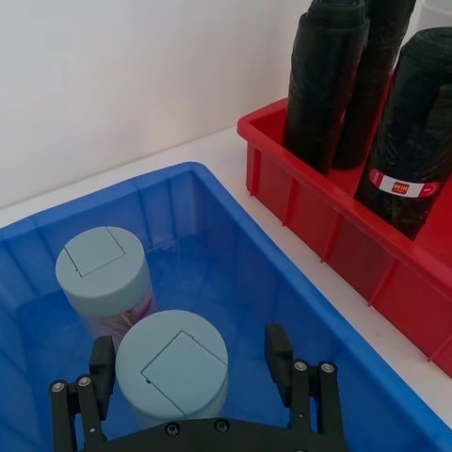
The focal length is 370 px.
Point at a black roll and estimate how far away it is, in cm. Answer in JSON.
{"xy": [332, 30], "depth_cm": 21.8}
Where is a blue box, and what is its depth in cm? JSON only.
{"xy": [217, 267], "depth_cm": 28.5}
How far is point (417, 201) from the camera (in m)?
0.209
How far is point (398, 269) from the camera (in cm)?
22.0
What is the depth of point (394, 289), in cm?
23.1
